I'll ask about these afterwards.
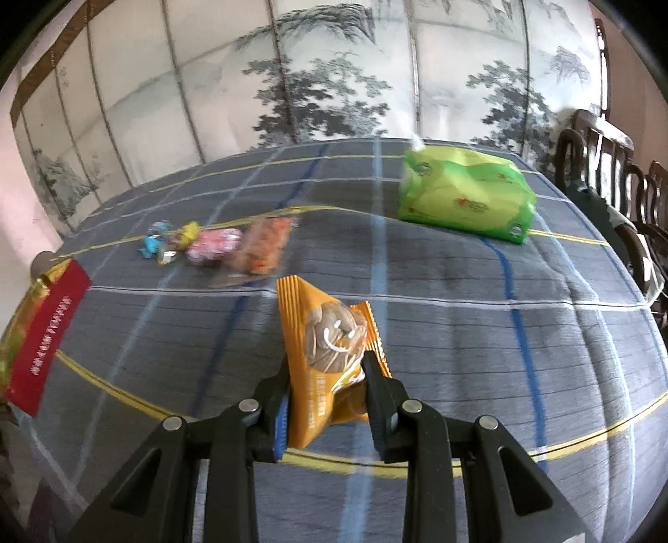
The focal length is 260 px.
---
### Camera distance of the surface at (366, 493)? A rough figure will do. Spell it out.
Ninety-three millimetres

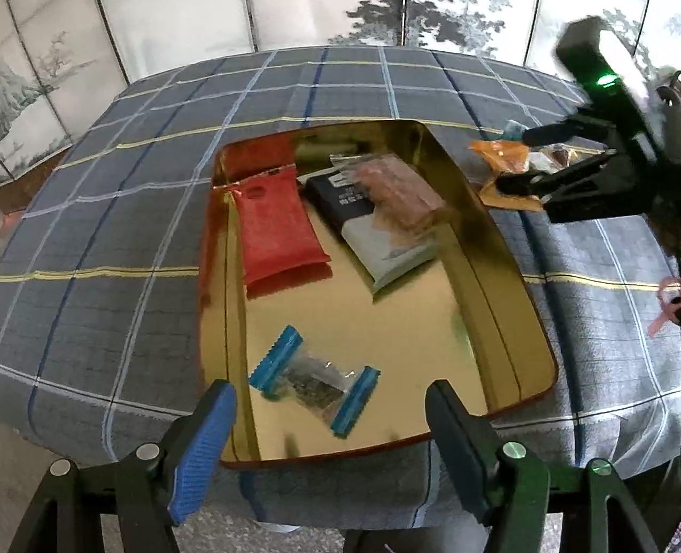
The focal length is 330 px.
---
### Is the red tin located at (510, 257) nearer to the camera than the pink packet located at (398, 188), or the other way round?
The red tin

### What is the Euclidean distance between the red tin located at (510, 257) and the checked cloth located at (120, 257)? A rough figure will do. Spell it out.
Three hundred six millimetres

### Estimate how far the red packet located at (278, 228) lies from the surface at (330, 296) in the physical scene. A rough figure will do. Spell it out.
Sixty-three millimetres

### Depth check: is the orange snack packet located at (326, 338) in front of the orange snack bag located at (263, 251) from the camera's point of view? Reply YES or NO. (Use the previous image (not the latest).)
YES

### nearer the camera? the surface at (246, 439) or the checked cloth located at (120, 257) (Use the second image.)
The surface at (246, 439)

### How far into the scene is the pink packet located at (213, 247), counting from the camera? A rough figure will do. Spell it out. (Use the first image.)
Two hundred twenty-two millimetres

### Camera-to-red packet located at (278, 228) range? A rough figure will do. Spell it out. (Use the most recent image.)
Two hundred thirty-five millimetres

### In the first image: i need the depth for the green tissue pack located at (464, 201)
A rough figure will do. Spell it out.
One hundred eighty-five millimetres

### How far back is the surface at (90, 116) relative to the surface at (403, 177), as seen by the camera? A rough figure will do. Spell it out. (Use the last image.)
Seven hundred forty-eight millimetres

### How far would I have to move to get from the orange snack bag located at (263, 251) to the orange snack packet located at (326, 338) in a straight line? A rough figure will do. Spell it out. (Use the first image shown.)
One hundred forty-two millimetres

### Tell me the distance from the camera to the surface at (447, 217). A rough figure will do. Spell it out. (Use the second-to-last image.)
One hundred ninety-eight millimetres

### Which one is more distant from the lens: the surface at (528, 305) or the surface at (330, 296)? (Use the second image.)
The surface at (330, 296)

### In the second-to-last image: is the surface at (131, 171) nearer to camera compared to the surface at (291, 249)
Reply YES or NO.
NO

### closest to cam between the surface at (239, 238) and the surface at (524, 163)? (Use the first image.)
The surface at (239, 238)

